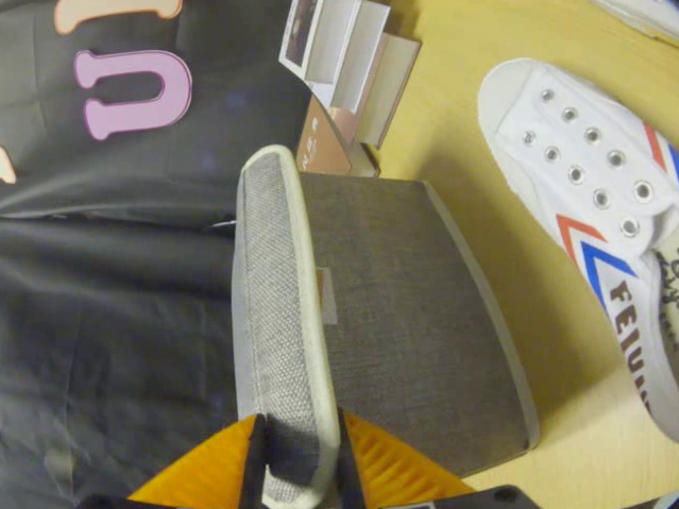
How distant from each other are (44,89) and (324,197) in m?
0.945

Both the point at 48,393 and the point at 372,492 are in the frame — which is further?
the point at 48,393

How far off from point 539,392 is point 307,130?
0.612 m

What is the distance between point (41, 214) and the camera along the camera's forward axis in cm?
90.7

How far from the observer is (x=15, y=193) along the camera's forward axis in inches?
32.20

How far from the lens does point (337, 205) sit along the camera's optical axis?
10.21 inches

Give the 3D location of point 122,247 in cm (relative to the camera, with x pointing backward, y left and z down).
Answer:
(-92.8, 66.2, -4.0)

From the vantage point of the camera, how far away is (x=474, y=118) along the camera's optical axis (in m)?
0.277

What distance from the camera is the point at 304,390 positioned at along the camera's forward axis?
0.122 metres

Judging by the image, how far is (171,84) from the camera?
2.317 feet

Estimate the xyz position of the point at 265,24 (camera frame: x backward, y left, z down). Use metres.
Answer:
(-0.619, 0.147, -0.610)

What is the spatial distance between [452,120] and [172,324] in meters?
0.855

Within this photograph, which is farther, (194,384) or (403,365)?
(194,384)

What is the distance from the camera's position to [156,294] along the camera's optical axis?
0.879 meters

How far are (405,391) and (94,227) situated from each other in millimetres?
1121

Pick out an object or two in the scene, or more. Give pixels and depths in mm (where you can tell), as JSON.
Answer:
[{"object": "storage box", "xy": [422, 311], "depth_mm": 217}, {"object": "wooden table", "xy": [508, 16]}]

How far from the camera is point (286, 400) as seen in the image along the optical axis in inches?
4.97

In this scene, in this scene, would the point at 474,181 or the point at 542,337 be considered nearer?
the point at 542,337
